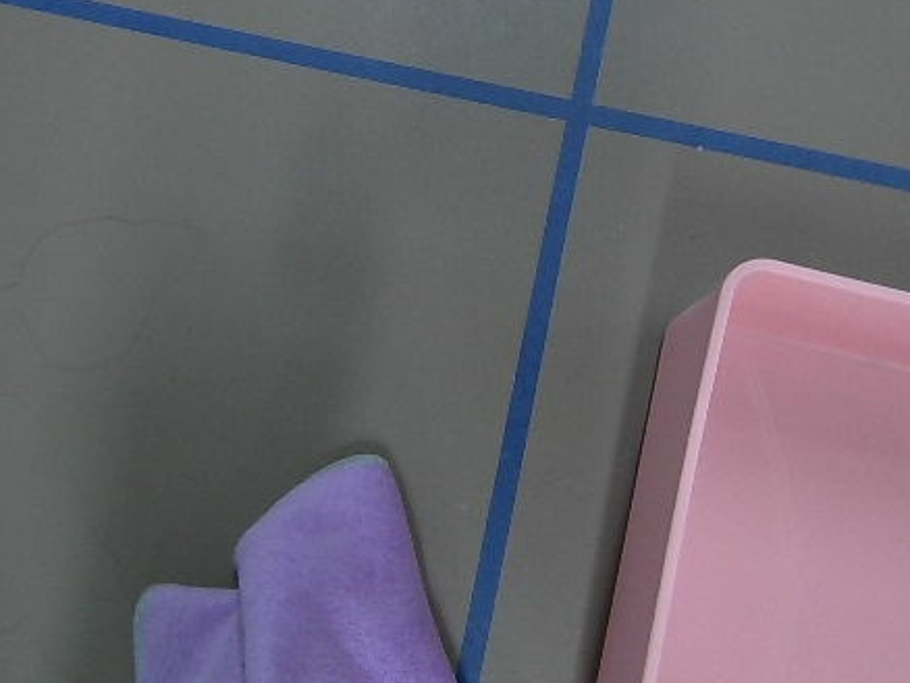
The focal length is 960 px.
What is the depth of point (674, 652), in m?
0.396
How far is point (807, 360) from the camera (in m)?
0.414
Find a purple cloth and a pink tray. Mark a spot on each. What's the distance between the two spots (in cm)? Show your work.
Purple cloth: at (323, 644), depth ≈ 34.2 cm
Pink tray: at (840, 561), depth ≈ 40.1 cm
Gap in the image plane ≈ 21.2 cm
Depth gap = 40.1 - 34.2 = 5.9 cm
Straight-line distance = √(gap in the image plane² + depth gap²) = √(21.2² + 5.9²) = 22.0 cm
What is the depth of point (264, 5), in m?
0.446
